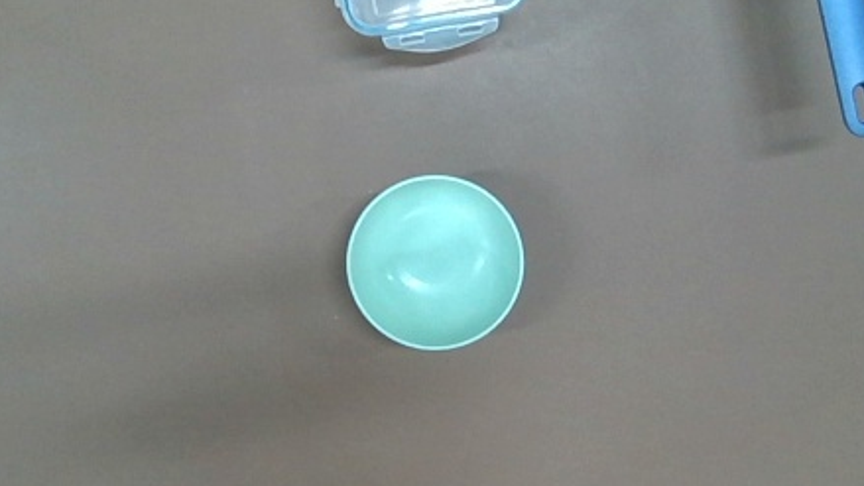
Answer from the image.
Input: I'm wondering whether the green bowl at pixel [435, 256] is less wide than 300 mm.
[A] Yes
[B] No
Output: [A] Yes
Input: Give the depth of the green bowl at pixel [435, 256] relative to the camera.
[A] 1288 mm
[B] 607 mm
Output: [B] 607 mm
